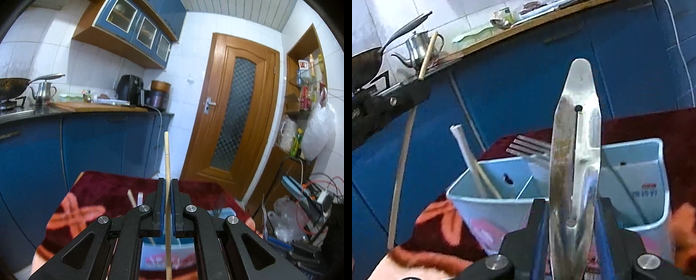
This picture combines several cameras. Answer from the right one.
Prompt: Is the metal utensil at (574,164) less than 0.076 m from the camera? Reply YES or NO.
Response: NO

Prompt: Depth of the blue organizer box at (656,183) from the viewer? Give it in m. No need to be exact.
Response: about 0.22 m

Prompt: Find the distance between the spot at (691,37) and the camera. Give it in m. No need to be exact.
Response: about 1.15 m

